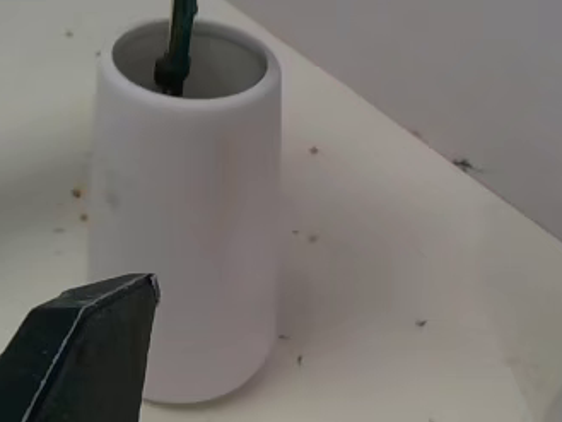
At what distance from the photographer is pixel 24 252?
33.2cm

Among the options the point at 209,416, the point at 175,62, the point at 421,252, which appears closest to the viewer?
the point at 175,62

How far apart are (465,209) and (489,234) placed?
0.079ft

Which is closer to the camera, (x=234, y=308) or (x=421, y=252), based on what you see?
(x=234, y=308)

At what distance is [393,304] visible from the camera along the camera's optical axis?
1.132 feet

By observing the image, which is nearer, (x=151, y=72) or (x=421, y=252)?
(x=151, y=72)

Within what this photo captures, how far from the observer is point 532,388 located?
319mm

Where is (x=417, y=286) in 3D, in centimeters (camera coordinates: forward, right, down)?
(35.8, 7.3, 4.0)

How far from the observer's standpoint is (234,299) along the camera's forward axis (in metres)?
0.250

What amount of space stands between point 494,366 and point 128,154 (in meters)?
0.211

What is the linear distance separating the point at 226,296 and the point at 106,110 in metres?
0.079

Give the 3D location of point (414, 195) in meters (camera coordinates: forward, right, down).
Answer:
(0.419, 0.083, -0.010)

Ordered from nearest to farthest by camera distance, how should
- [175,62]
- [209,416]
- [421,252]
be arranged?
[175,62] → [209,416] → [421,252]

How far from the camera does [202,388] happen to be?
27.1cm

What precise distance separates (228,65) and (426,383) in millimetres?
173

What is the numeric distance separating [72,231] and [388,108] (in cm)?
24.7

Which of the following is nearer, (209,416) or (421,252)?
(209,416)

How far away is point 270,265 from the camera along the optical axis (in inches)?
10.23

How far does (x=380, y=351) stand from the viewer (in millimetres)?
321

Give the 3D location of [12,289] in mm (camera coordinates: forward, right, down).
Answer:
(314, -123, 36)

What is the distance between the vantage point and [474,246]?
0.392 metres

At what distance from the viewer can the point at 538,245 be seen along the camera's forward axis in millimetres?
402
